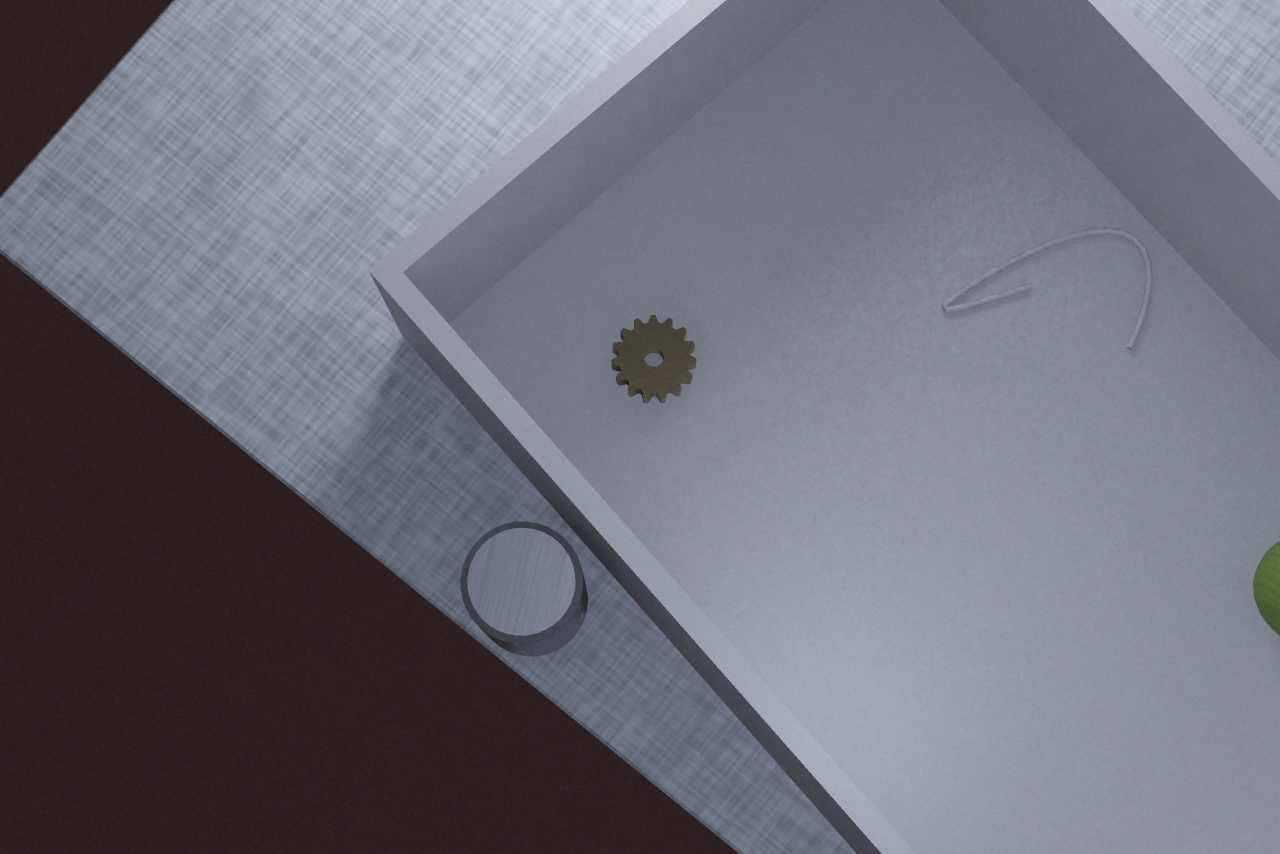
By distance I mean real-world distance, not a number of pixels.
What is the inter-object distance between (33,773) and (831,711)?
117.1 centimetres

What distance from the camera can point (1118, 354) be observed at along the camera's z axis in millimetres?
1293

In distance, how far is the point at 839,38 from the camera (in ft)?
4.350

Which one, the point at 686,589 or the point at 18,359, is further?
the point at 18,359

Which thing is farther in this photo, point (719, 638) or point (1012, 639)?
point (1012, 639)

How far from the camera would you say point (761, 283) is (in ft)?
4.265

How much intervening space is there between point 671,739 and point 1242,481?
37.3 centimetres

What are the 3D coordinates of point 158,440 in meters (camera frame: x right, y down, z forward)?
(-0.497, 0.014, 2.218)

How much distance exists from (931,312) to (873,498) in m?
0.119

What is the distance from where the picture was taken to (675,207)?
130.8 centimetres

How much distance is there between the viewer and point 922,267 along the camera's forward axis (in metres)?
1.302

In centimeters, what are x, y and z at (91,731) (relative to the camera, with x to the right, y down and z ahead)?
(-55.4, 30.8, 216.8)

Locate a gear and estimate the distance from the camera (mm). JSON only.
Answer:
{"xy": [661, 345], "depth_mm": 1277}

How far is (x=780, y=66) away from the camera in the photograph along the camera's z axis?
1.323 meters

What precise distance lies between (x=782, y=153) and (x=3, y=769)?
1230mm

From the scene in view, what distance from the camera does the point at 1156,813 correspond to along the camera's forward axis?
1248 millimetres

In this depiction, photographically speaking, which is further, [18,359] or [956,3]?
[18,359]

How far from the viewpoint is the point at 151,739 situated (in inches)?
85.32
